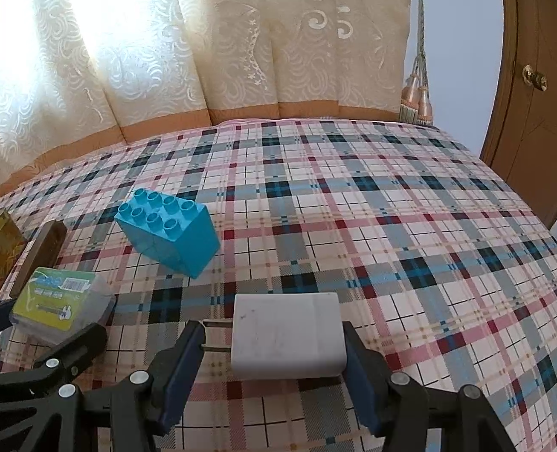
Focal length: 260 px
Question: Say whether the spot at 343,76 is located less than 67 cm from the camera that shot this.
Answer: yes

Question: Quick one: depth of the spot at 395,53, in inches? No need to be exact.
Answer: 12 in, roughly.

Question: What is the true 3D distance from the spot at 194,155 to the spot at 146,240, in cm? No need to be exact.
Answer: Around 18 cm.

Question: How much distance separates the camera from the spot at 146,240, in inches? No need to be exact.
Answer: It's about 6 in away.

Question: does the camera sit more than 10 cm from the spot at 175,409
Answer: no

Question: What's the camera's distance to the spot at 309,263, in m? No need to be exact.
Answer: 0.17 m or so.

